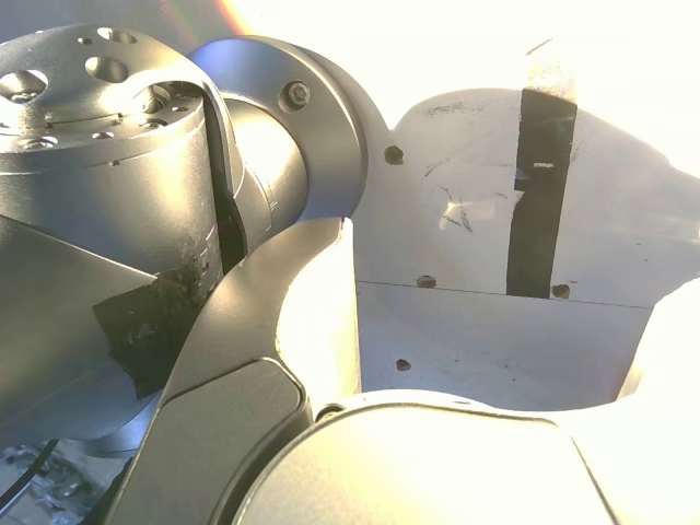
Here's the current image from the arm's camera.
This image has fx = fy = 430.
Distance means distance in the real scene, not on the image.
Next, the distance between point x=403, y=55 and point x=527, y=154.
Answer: About 0.066 m.
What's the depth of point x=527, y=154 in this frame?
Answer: About 0.178 m.
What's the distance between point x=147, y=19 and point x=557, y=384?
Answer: About 0.283 m.
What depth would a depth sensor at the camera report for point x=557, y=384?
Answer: About 0.242 m.
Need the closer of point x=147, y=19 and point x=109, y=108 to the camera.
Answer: Point x=109, y=108.
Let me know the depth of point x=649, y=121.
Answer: About 0.158 m.
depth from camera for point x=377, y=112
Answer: About 0.187 m.
